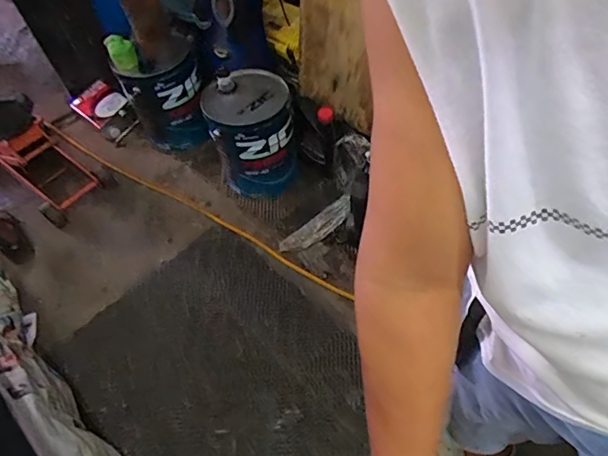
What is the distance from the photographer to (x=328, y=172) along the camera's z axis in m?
1.74

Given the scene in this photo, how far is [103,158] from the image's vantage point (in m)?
1.99

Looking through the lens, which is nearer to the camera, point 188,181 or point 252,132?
point 252,132

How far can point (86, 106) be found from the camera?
83.51 inches

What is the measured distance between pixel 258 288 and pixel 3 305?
69.6cm

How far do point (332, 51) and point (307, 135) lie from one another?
0.29m

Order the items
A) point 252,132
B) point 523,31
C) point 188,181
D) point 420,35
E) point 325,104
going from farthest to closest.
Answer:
point 188,181 → point 325,104 → point 252,132 → point 420,35 → point 523,31

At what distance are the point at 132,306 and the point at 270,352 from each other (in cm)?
48.6

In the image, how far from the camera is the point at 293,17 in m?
1.84

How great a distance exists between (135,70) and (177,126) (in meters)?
0.26

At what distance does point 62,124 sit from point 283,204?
3.604 feet

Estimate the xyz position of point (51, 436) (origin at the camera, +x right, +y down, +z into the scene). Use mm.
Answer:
(-513, 427, 1012)

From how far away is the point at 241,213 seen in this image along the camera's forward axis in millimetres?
1762

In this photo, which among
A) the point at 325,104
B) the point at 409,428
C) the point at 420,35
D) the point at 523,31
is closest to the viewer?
the point at 523,31

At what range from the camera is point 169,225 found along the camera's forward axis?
180.7 centimetres

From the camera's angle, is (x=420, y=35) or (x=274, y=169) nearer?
(x=420, y=35)

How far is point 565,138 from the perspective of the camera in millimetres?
225

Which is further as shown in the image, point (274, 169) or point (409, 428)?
point (274, 169)

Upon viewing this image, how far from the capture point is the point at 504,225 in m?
0.28

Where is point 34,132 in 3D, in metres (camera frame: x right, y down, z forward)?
(-0.956, -0.343, 1.772)

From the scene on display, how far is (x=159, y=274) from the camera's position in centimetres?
163.2

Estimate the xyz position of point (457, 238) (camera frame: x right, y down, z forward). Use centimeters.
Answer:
(10.8, 0.7, 32.4)

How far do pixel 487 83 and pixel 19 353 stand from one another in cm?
130.6
